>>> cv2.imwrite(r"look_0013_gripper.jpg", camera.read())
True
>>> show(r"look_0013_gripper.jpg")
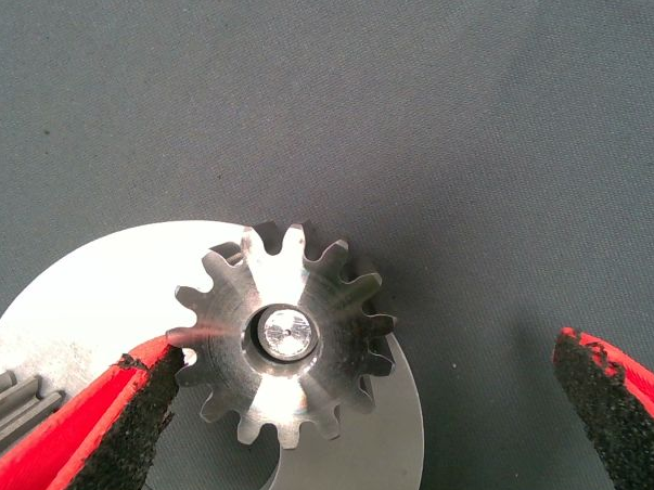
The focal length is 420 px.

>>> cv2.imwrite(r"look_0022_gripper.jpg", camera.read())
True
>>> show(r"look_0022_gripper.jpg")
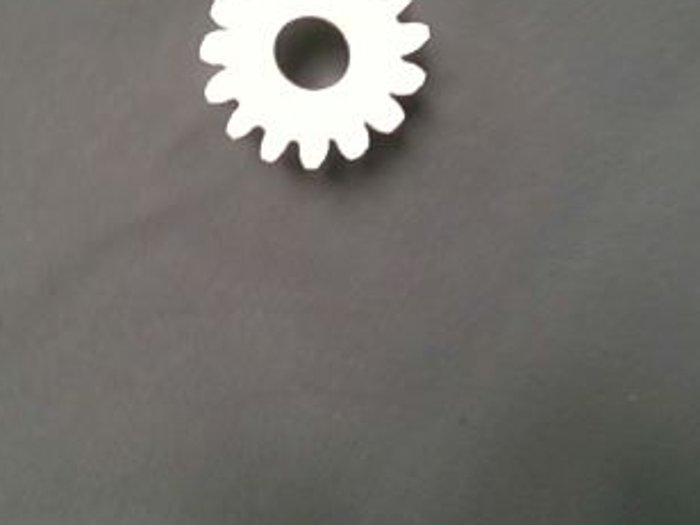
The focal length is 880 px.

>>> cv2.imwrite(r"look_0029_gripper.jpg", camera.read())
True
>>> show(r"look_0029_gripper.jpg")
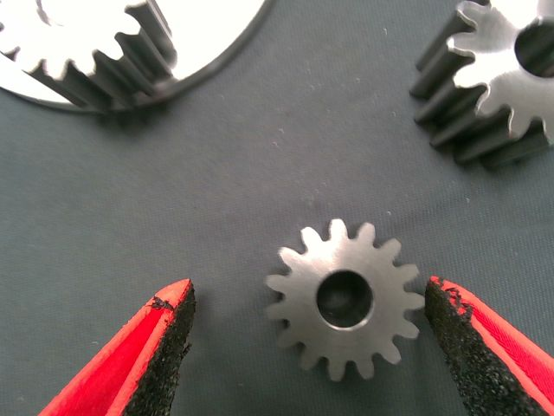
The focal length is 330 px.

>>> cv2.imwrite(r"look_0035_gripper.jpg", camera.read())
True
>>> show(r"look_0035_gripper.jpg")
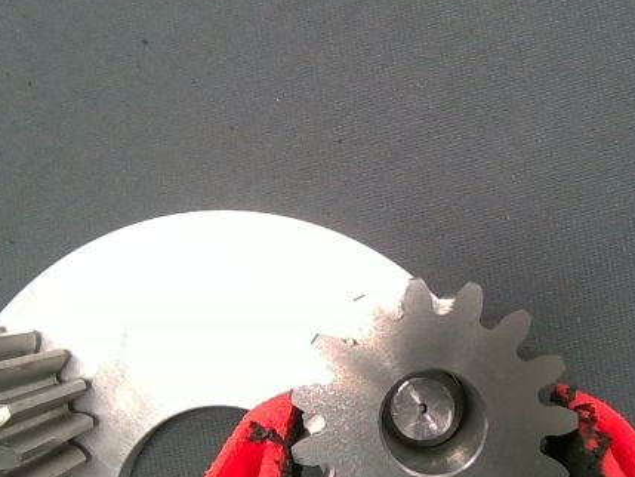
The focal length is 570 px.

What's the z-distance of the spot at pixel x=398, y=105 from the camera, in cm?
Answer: About 13.8cm
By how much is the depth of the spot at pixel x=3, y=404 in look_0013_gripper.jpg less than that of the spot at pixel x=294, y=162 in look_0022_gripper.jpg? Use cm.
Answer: 7.2cm
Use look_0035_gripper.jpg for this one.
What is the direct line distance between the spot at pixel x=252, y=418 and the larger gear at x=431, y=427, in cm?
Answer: About 2.7cm
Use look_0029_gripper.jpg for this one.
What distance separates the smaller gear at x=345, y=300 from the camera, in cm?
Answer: About 10.8cm
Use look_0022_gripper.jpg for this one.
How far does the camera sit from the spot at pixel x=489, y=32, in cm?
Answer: About 18.1cm
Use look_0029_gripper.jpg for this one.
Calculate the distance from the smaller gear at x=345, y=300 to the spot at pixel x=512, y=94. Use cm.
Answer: About 7.4cm
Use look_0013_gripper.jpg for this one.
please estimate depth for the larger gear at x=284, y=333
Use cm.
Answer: About 9.1cm
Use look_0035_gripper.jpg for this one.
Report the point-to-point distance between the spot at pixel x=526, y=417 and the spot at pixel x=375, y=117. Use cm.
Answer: About 8.5cm
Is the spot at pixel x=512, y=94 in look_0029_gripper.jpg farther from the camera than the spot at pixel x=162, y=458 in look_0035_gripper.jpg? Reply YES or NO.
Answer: NO
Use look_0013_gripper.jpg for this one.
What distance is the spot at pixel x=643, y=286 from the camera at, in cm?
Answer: About 13.1cm
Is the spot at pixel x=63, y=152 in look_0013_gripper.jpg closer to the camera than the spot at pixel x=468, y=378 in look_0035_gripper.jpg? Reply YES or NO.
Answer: NO
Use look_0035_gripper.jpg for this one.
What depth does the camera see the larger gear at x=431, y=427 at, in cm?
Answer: About 8.5cm
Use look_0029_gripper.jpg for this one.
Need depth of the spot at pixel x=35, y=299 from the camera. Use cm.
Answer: About 11.2cm
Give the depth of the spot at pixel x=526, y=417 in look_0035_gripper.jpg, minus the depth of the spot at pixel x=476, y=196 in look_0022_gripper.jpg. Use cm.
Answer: -10.9cm
